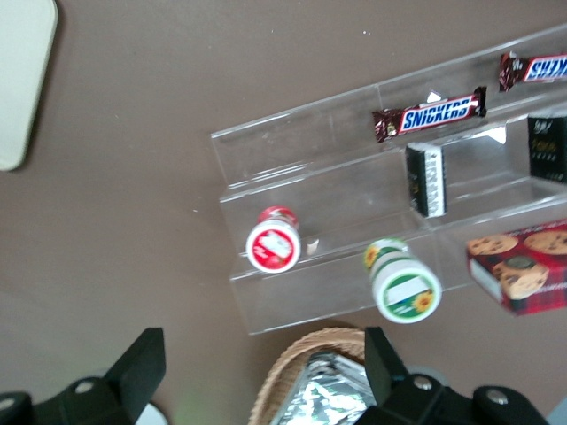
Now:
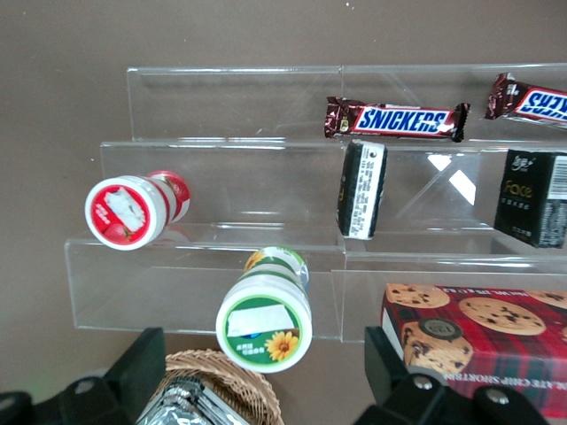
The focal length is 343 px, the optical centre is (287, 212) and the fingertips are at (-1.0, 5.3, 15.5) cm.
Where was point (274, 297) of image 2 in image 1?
[411, 273]
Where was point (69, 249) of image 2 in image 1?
[235, 282]
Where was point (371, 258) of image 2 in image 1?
[450, 227]
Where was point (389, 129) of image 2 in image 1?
[427, 123]
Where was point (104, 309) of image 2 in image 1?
[266, 317]
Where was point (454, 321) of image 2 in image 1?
[527, 255]
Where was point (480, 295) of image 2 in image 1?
[537, 231]
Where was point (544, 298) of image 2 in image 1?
out of view
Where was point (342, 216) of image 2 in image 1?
[420, 204]
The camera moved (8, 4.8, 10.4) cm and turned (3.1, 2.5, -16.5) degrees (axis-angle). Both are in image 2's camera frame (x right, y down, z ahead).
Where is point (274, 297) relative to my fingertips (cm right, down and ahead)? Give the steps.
Same point in image 1: (411, 273)
Lens distortion: small
With the camera's turn undone = (411, 273) rotated by (-3.1, -2.5, 16.5) degrees = (371, 322)
Disparity in x = 371 - 274 = 97 px
Pixels from centre = 371 - 287 = 84 px
Depth = (focal length * move right - pixels from centre * move ahead) / disparity = (343 * 8 - 84 * 10.4) / 97 = (2744 - 873.6) / 97 = 1870.4 / 97 = 19.3 cm
Right of the camera = (x - centre x) * depth / focal length = (274 - 287) * 19.3 / 343 = -0.7 cm
Down from the camera = (y - centre y) * depth / focal length = (297 - 212) * 19.3 / 343 = 4.8 cm
Offset = (right, down, depth) - fingertips = (-0.7, 4.8, 19.3) - (-1.0, 5.3, 15.5) = (0.3, -0.5, 3.8) cm
Between the fingers? no
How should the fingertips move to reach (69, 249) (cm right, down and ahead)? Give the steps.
Same point in image 1: (235, 282)
Lens distortion: small
With the camera's turn undone = (235, 282) rotated by (-3.1, -2.5, 16.5) degrees = (198, 282)
Disparity in x = 198 - 69 = 129 px
Pixels from centre = 198 - 287 = -89 px
Depth = (focal length * move right - pixels from centre * move ahead) / disparity = (343 * 8 - (-89) * 10.4) / 129 = (2744 - (-925.6)) / 129 = 3669.6 / 129 = 28.4 cm
Right of the camera ≈ -18.3 cm
Down from the camera ≈ 3.0 cm
Offset = (right, down, depth) - fingertips = (-18.3, 3.0, 28.4) - (-1.0, 5.3, 15.5) = (-17.3, -2.3, 12.9) cm
Between the fingers? no
